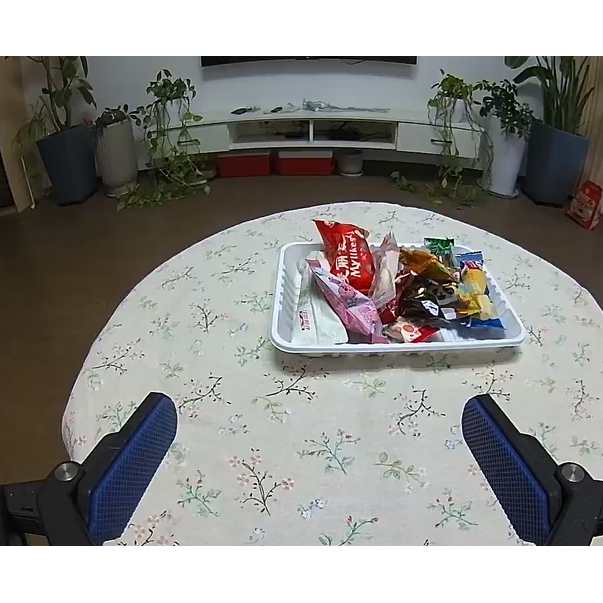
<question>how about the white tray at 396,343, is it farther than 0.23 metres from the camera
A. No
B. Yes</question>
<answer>B</answer>
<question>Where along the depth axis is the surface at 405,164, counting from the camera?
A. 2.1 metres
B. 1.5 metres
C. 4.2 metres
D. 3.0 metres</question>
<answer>A</answer>
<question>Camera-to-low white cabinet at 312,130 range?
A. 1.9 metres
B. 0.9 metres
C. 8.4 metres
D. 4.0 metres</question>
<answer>A</answer>
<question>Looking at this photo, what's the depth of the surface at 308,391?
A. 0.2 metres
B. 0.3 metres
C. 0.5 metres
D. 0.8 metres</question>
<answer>B</answer>
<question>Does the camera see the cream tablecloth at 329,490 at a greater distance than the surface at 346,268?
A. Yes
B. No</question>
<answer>B</answer>
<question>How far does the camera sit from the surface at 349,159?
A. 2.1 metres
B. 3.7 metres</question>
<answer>A</answer>
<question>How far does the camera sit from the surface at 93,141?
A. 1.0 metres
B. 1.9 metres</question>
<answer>B</answer>
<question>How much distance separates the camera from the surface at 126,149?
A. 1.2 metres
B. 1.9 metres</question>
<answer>B</answer>
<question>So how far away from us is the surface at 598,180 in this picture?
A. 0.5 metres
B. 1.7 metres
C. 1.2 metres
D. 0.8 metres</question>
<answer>B</answer>
